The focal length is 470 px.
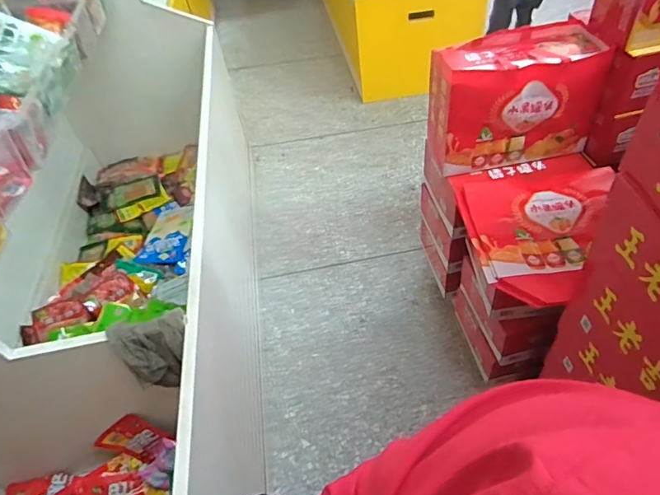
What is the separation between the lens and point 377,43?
2.189 metres

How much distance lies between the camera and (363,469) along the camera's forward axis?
0.358m

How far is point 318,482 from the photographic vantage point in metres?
1.147

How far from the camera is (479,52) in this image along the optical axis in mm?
1022

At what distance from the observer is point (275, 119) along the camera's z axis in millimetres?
2305

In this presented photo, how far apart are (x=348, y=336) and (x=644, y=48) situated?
3.418ft

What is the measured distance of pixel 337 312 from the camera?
1492 mm

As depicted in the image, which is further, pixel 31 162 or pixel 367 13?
pixel 367 13

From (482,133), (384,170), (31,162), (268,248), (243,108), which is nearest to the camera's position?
(31,162)

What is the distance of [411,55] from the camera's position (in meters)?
2.241

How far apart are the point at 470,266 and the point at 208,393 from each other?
645 mm

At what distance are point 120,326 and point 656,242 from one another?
0.797m

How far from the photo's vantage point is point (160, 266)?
1.519 m

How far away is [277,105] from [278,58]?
1.576ft

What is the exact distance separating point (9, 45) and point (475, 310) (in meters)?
1.184

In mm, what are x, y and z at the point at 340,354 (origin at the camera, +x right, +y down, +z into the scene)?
(37, 320, 1393)

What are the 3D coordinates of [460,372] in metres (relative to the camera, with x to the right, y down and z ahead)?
(0.368, 0.352, 1.270)

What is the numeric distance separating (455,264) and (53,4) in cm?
122.8

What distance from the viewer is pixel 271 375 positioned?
136.1cm

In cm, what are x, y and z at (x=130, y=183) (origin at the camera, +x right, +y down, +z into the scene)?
(-71.6, -23.4, 180.5)

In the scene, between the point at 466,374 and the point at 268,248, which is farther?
the point at 268,248

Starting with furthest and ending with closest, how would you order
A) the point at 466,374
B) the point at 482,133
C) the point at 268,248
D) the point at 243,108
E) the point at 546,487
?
the point at 243,108
the point at 268,248
the point at 466,374
the point at 482,133
the point at 546,487

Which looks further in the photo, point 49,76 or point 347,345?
point 347,345
